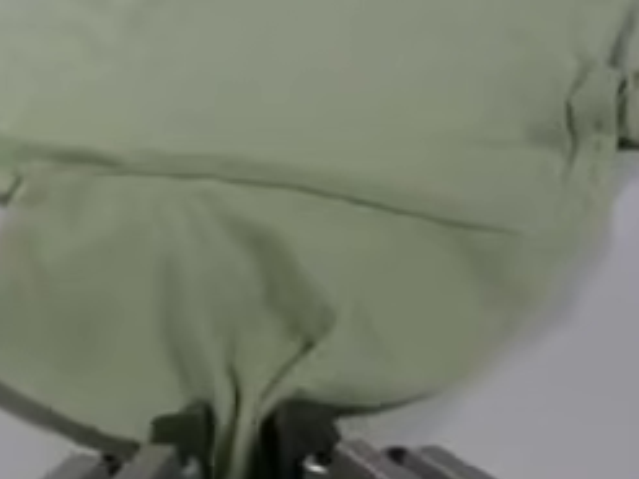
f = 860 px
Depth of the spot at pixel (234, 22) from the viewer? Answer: 18.6 inches, roughly.
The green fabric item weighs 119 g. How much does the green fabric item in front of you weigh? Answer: The green fabric item weighs 119 g.
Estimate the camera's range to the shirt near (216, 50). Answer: Somewhere near 17.5 inches.
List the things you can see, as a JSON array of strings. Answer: ["green cloth", "gripper", "pale surface"]
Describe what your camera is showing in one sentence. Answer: A gripper at the bottom edge is pinching a creased, dull green piece of fabric above a plain pale grey surface.
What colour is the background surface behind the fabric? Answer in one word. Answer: Grey
